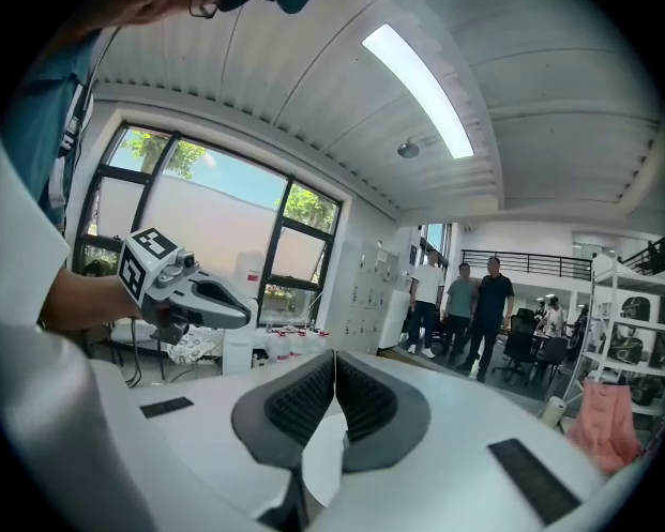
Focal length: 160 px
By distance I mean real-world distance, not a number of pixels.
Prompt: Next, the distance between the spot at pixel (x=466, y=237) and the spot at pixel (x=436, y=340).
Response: I get 825 cm.

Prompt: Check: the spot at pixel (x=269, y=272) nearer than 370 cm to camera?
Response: Yes

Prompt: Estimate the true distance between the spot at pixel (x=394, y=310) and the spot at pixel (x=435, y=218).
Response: Roughly 216 cm.

